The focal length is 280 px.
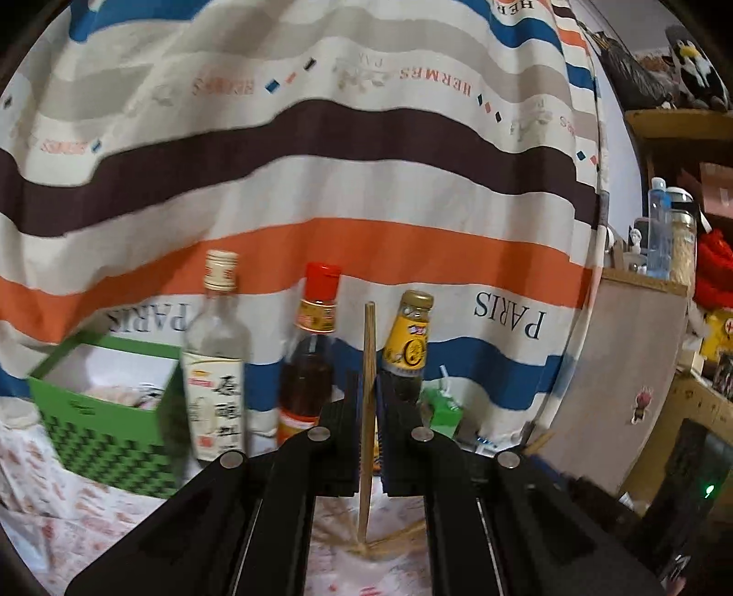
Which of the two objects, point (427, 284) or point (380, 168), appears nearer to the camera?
point (380, 168)

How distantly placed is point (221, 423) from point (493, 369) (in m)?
0.334

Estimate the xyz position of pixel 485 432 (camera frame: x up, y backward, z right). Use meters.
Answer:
(-0.168, -0.324, 0.161)

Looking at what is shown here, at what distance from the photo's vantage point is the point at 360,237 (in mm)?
291

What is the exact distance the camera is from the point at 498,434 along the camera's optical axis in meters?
0.313

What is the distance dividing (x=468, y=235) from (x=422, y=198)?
3.43 inches

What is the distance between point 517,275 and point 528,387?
0.141 meters

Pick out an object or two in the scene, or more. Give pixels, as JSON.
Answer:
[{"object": "thin wooden chopstick", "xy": [368, 367]}]

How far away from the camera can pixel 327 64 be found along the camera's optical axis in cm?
20.5

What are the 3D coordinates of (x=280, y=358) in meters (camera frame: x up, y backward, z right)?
(-0.055, -0.285, -0.089)

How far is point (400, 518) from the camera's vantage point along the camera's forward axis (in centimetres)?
32.3

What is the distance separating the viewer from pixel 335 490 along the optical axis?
6.6 centimetres

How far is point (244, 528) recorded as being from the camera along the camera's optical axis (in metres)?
0.050

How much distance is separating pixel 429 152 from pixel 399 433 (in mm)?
266

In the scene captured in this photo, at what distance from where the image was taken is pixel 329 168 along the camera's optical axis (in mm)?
260

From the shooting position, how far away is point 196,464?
258 mm

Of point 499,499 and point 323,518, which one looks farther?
point 323,518
